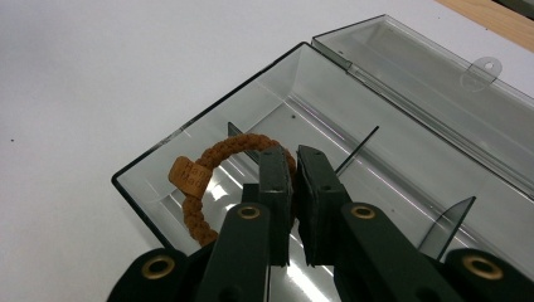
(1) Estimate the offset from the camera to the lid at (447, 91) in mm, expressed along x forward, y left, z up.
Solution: [202, -135, 45]
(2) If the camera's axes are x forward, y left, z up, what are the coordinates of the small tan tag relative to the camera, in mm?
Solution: [96, 27, -9]
